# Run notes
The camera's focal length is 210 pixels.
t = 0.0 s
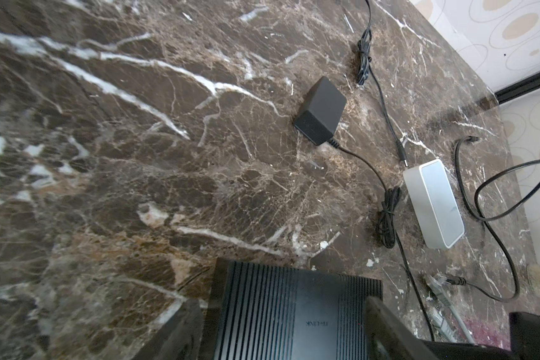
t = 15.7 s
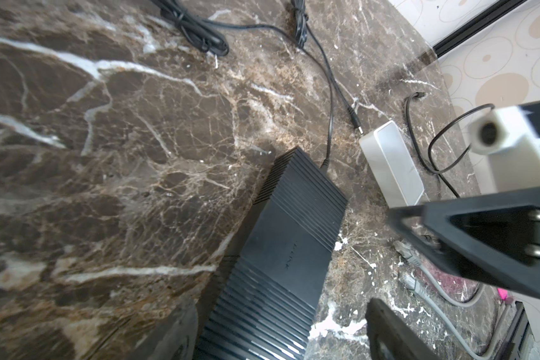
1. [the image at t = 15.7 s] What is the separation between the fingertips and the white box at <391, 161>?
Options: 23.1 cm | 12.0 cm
23.1 cm
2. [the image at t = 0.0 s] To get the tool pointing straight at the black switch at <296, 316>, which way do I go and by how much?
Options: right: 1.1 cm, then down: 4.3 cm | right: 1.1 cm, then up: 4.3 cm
right: 1.1 cm, then down: 4.3 cm
